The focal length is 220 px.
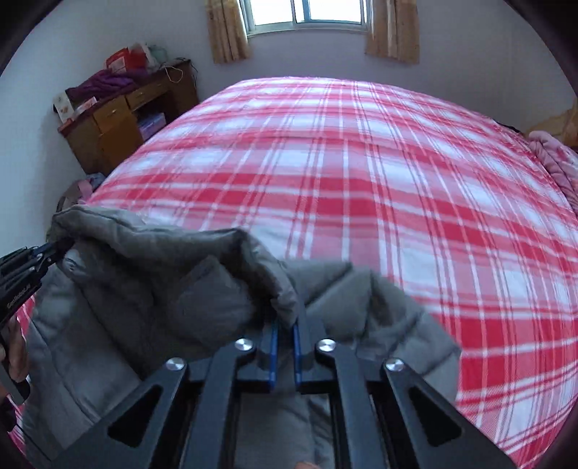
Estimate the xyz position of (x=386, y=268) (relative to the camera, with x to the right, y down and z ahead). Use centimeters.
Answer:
(9.9, 2.1, 19.2)

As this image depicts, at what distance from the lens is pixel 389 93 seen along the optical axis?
1.918ft

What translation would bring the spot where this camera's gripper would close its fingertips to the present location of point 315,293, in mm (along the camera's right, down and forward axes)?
(23, -3, 27)

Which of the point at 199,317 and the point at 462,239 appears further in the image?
the point at 462,239

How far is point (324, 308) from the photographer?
0.146m

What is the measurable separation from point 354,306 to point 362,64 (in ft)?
5.895

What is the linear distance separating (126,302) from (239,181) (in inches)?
8.54

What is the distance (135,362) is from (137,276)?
0.076m

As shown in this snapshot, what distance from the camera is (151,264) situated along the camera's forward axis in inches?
5.59

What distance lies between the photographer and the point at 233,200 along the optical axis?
0.906ft

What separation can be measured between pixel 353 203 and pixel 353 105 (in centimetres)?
41.1

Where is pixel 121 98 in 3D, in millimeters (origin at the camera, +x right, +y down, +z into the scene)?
(-1053, -971, 914)

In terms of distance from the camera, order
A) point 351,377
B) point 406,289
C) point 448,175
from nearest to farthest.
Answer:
point 351,377 → point 406,289 → point 448,175

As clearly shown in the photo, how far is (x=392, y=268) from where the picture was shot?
7.56 inches

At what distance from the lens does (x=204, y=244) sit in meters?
0.133

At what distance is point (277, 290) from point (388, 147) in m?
0.350

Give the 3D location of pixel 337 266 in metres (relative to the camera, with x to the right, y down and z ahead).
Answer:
(0.043, 0.015, 0.167)

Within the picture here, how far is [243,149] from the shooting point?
1.173 ft

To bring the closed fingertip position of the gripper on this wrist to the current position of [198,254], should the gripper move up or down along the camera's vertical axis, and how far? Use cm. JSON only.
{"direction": "up", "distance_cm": 3.2}

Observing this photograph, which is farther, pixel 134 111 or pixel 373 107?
pixel 134 111

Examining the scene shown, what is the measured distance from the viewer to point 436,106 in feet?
1.766

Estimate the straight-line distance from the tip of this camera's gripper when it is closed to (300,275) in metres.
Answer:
0.039

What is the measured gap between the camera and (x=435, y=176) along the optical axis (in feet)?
0.903

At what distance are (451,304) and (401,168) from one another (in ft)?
0.709

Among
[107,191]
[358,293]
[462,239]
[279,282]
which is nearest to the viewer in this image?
[279,282]

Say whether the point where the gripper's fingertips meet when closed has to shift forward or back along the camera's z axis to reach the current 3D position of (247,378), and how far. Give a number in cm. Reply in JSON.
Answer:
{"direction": "back", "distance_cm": 6.0}

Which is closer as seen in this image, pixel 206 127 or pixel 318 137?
pixel 318 137
